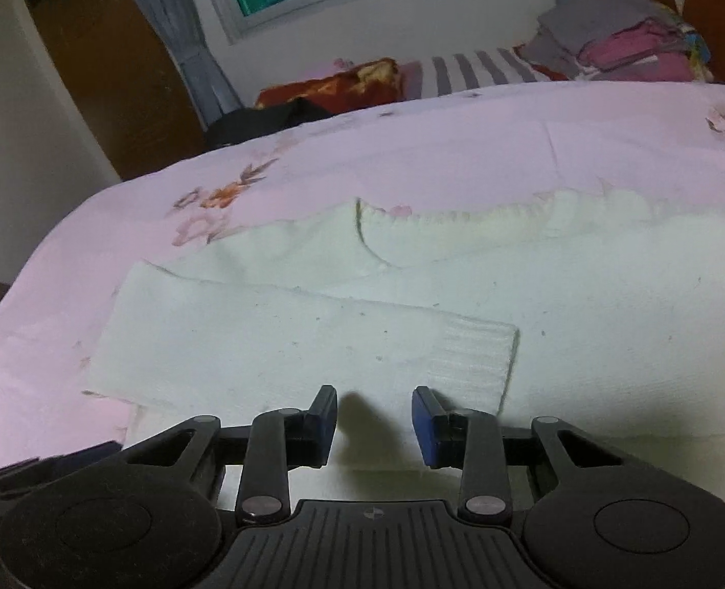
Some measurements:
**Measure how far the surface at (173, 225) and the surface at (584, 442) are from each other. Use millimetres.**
approx. 409mm

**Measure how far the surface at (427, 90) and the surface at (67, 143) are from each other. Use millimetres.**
approx. 2256mm

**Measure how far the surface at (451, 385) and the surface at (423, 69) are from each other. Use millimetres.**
approx. 1588mm

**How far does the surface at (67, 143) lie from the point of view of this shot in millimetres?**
approx. 1789mm

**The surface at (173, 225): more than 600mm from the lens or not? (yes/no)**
no

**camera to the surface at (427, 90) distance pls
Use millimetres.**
approx. 1193mm

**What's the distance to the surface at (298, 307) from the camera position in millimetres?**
approx. 236mm

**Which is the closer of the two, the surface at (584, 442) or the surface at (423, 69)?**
the surface at (584, 442)

